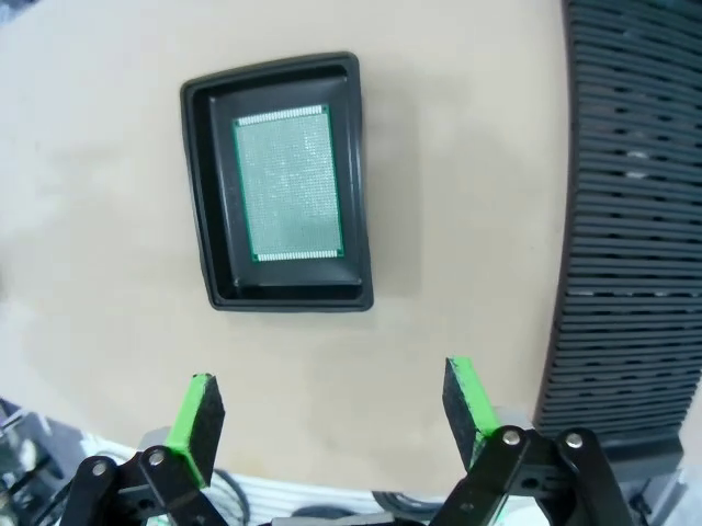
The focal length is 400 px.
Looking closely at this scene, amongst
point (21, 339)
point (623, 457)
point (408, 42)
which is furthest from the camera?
point (21, 339)

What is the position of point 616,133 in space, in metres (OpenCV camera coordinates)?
(0.194, -0.102, 0.233)

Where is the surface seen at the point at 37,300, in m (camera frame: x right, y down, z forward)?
(-0.413, 0.038, 0.405)

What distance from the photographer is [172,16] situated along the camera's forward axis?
0.899ft

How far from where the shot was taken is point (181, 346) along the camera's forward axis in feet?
1.236

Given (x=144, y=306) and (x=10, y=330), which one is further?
(x=10, y=330)

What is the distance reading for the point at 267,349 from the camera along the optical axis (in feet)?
1.177

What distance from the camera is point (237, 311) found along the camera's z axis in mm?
352

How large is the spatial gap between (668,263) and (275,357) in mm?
357

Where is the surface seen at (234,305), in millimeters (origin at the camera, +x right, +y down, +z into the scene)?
(-98, 28, 320)

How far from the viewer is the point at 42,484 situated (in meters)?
2.212

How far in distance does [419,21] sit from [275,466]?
17.94 inches

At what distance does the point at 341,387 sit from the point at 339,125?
22.9 centimetres

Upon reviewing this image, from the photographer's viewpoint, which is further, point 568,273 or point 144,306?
point 144,306

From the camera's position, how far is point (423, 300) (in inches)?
12.56

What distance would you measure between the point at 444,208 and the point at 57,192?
1.318 ft

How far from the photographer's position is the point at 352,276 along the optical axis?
32.0cm

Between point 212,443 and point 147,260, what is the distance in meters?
0.292

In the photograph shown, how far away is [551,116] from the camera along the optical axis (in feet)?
0.845

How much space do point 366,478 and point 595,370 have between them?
25.7cm

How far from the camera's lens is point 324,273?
324 mm

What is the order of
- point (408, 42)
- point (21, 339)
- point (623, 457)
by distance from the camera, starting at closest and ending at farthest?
point (408, 42), point (623, 457), point (21, 339)

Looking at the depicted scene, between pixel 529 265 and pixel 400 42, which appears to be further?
pixel 529 265
